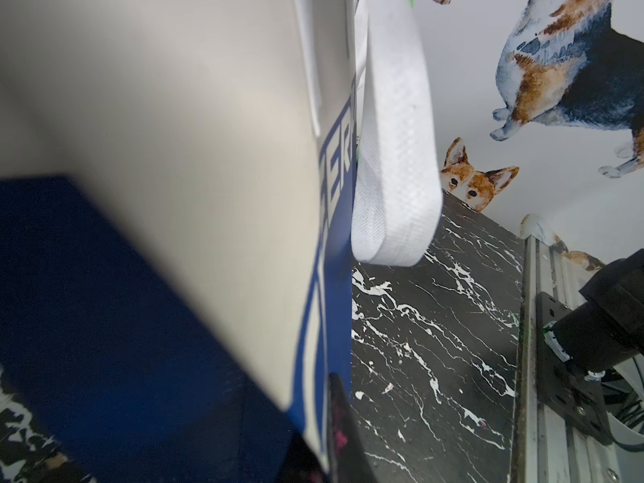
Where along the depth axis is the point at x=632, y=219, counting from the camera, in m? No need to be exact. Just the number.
0.48
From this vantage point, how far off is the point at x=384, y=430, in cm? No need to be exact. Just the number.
22
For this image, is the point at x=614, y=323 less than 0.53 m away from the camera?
yep
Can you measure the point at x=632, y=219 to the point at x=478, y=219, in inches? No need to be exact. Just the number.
10
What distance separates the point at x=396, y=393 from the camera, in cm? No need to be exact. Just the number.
24
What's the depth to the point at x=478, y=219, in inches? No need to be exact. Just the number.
22
